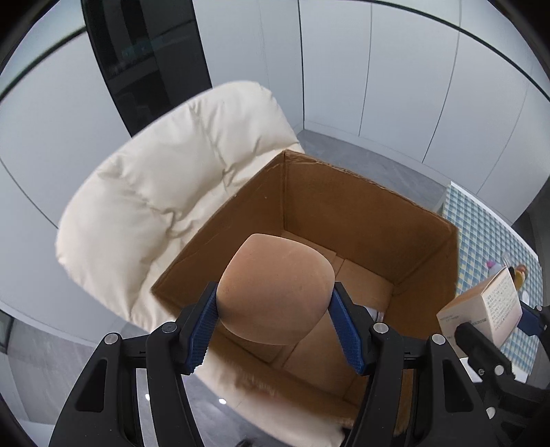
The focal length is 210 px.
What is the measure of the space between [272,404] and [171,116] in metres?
0.47

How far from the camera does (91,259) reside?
0.694ft

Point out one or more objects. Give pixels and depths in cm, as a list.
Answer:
- tan egg-shaped sponge (275, 285): 10.0 cm
- cream padded chair (165, 193): 31.5 cm
- open cardboard box (360, 224): 34.1 cm

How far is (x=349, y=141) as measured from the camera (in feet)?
4.53

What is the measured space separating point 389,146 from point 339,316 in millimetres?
1493

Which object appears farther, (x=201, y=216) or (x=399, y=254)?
(x=201, y=216)

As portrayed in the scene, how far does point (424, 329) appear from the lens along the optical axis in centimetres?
19.8

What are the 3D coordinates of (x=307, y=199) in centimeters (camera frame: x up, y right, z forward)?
(5.8, 6.3, 37.2)

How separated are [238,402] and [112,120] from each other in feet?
2.42

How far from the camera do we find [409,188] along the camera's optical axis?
1.10 meters

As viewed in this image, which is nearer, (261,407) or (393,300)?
(261,407)

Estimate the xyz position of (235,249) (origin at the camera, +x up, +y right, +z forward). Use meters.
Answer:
(-0.025, -0.057, 0.325)

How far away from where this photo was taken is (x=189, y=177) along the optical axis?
1.116ft

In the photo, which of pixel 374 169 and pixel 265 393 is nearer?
pixel 265 393

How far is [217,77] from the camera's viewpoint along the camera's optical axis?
66.6 cm

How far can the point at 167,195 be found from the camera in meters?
0.32

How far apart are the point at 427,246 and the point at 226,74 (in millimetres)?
919

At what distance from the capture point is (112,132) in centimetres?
44.8
